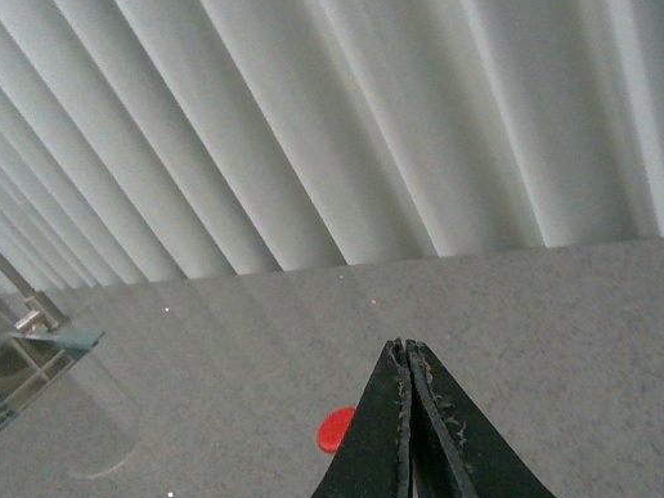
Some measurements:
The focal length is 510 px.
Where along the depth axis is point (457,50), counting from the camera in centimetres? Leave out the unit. 51.2
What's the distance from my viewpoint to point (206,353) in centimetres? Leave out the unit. 73.8
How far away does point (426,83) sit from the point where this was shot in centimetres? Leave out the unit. 54.2
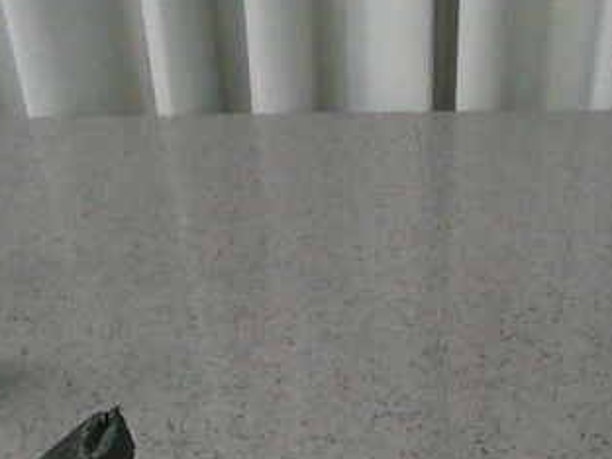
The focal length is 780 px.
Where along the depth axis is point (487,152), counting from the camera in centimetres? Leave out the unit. 58.1
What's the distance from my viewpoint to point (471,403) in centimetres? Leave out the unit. 33.9
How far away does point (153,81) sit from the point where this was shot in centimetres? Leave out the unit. 72.4
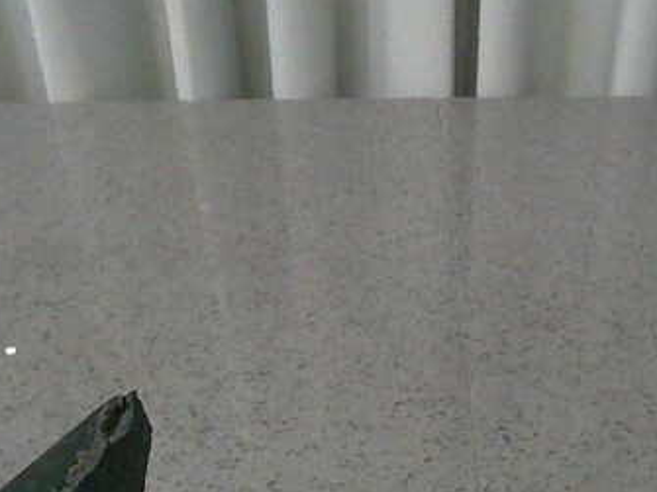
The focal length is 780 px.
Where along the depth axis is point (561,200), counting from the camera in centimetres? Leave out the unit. 48.7
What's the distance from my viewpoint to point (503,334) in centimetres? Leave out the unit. 37.4
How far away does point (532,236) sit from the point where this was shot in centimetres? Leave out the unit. 45.2
